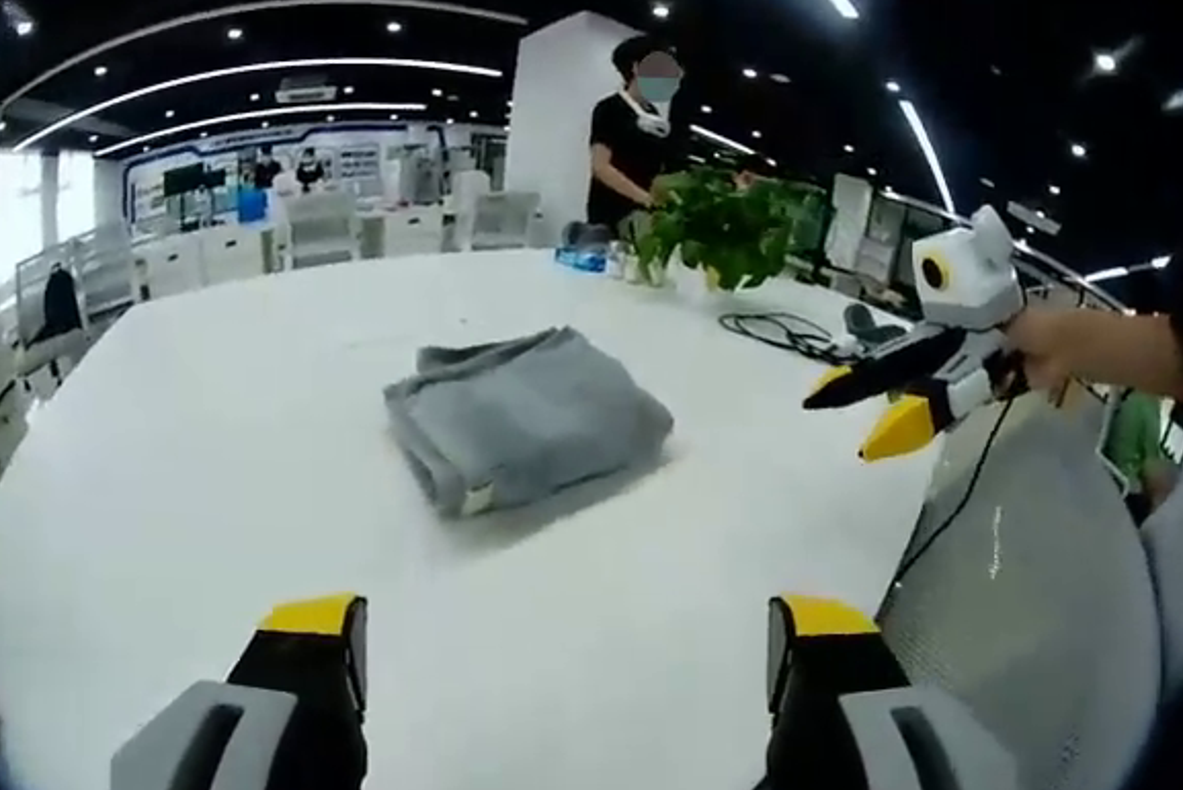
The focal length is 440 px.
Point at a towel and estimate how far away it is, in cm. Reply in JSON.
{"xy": [525, 436], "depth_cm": 28.6}
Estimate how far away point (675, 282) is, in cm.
105.6
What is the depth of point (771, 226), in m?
0.773
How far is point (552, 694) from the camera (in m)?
0.170
